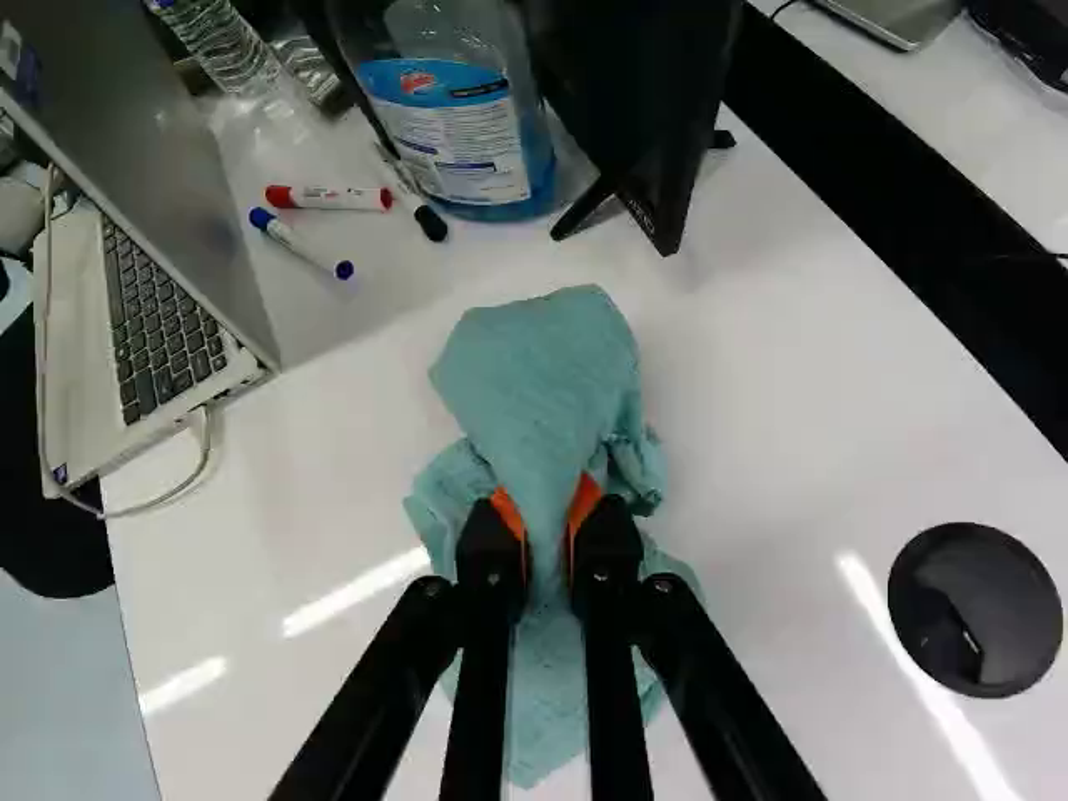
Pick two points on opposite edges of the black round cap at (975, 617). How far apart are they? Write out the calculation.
Real span ≈ 9.0 cm
Opposite edges: (975, 524), (975, 696)
Span in the image = 696 − 524 = 172 px
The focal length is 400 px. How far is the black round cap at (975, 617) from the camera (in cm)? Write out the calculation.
Distance from the camera = focal length × real span / span in the image = 400 × 9.0 / 172 = 20.9 cm
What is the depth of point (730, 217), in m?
0.29
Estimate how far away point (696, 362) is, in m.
0.27
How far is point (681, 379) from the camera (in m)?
0.27
